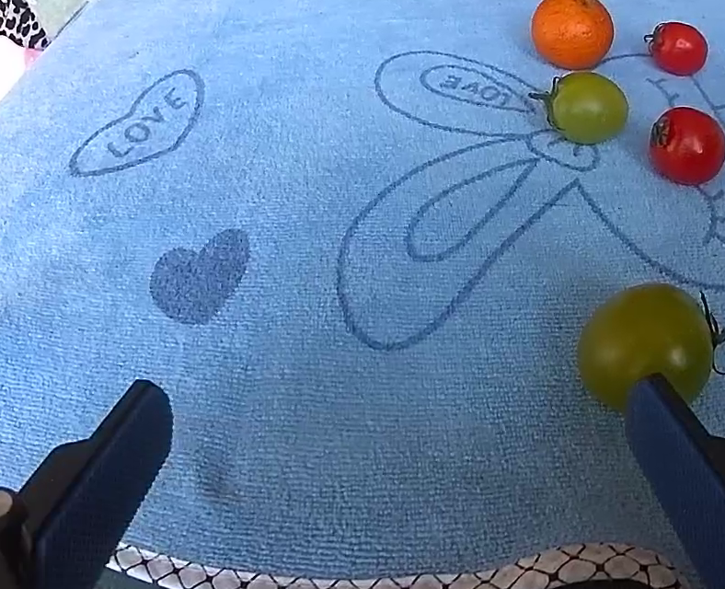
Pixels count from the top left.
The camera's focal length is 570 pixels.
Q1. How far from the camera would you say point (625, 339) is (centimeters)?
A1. 12.2 centimeters

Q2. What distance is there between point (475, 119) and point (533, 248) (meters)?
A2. 0.072 meters

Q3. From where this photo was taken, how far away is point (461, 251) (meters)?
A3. 0.175 meters

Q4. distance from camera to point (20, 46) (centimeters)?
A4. 88.5 centimeters

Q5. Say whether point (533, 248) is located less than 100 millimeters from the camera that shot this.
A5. No

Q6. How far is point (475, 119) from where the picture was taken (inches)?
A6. 8.6 inches

